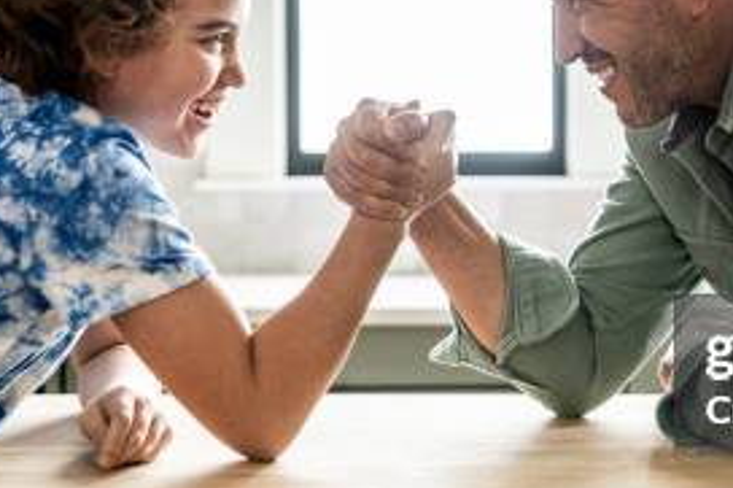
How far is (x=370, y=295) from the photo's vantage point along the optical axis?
1253 mm

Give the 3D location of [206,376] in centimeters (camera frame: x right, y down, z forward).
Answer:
(-13, 11, 121)

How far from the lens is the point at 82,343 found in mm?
1550

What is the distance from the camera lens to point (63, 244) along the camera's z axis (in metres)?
1.20

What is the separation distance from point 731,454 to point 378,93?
2846 millimetres

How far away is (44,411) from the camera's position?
1.52 m

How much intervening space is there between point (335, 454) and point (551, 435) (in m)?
0.22

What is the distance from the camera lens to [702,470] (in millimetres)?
1173

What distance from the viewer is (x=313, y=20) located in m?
3.96

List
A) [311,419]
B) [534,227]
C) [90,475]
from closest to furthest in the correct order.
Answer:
1. [90,475]
2. [311,419]
3. [534,227]

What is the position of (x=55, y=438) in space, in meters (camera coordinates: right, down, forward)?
(-0.28, 0.17, 1.36)

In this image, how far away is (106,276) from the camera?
1.19 m

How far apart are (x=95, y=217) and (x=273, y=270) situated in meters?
2.56

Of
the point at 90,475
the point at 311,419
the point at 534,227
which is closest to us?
the point at 90,475

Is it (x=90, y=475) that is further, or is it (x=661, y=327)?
(x=661, y=327)

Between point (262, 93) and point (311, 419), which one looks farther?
point (262, 93)

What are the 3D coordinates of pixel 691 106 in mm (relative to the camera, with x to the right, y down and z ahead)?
(328, -139, 1468)

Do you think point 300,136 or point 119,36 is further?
point 300,136

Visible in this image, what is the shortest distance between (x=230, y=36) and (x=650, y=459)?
579mm

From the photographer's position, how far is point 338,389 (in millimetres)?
3038

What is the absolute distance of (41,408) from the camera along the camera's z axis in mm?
1534

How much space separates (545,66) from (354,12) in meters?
0.53

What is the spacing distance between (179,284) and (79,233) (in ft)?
0.29
